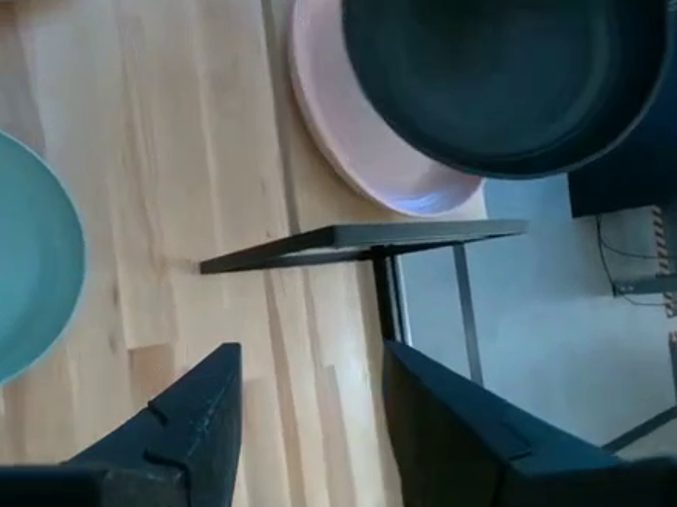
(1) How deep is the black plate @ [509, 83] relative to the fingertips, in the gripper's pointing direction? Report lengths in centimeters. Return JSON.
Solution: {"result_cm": 24.1}
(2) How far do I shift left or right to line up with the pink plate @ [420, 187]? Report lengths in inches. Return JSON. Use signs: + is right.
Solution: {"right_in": 3.9}
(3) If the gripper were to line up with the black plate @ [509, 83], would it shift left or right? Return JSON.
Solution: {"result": "right"}
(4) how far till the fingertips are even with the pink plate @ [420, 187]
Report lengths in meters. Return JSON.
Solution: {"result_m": 0.270}
